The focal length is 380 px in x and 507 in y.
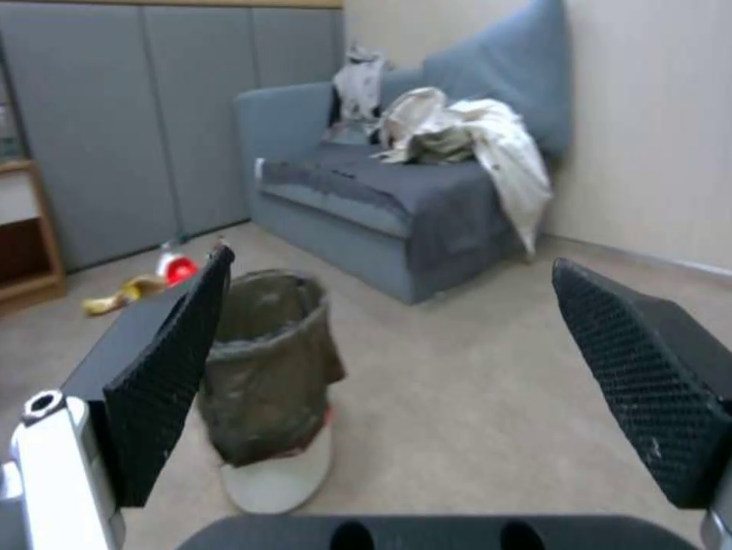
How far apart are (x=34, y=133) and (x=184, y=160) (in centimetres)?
58.8

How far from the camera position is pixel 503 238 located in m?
1.315

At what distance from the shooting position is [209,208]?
6.723 feet

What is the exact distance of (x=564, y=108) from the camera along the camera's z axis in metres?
1.319

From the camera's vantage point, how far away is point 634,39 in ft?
3.810

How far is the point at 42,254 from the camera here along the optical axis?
5.129ft

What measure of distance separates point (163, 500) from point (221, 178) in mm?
1630

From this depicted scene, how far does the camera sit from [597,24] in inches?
48.41

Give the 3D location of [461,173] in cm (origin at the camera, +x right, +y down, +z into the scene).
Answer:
(29.9, -23.7, 118.5)

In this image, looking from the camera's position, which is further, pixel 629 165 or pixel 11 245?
pixel 11 245

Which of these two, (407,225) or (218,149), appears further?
(218,149)

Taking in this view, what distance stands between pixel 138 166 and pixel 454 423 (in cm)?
177.7

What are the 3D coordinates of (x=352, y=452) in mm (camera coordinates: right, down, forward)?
(-26, 251, 713)

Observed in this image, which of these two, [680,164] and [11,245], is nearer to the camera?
[680,164]

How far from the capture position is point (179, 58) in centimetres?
182.2

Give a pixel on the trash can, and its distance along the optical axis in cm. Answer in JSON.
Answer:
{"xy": [271, 376], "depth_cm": 53.2}

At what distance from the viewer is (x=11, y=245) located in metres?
1.500

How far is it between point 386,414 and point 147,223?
1.644 metres
